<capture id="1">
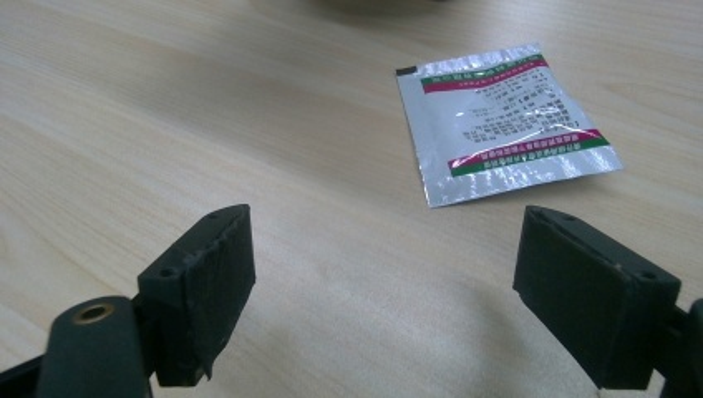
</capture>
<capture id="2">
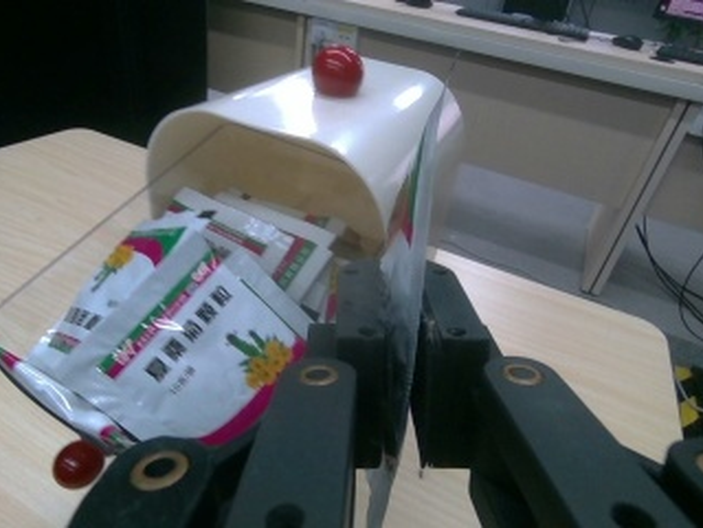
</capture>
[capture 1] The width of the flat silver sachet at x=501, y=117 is 6.5 centimetres.
